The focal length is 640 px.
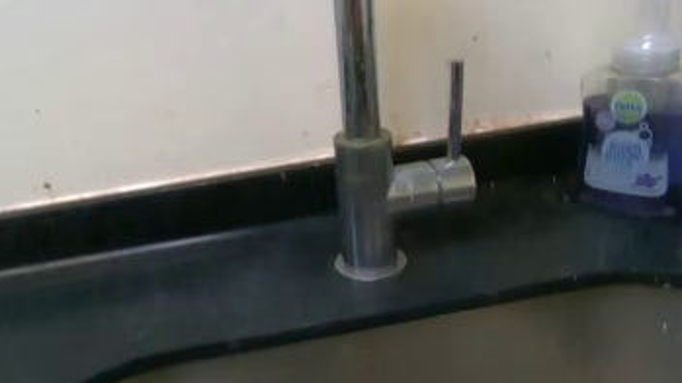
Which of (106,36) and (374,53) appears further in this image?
(106,36)

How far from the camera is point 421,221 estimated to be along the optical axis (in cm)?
51.3

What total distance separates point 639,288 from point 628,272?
1.6 centimetres

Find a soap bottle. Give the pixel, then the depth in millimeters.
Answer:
(641, 124), 485 millimeters

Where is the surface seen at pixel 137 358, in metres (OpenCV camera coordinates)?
(-0.124, 0.102, 0.376)

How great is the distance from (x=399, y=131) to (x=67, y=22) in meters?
0.269

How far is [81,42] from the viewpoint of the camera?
1.480 feet

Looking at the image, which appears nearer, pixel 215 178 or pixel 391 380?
pixel 391 380

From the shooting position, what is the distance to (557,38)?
21.26 inches

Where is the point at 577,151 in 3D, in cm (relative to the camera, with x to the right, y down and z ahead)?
(19.8, -3.3, 56.4)

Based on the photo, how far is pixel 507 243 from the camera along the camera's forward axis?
475 mm

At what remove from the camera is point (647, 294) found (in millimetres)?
440

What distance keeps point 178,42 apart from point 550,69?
0.301 meters

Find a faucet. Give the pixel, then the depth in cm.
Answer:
[350,75], 40.3 cm

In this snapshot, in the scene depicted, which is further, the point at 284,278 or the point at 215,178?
the point at 215,178

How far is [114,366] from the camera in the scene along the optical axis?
0.370 metres

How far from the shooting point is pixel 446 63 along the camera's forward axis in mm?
525

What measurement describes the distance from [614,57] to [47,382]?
45.7 centimetres

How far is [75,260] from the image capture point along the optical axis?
0.485 meters
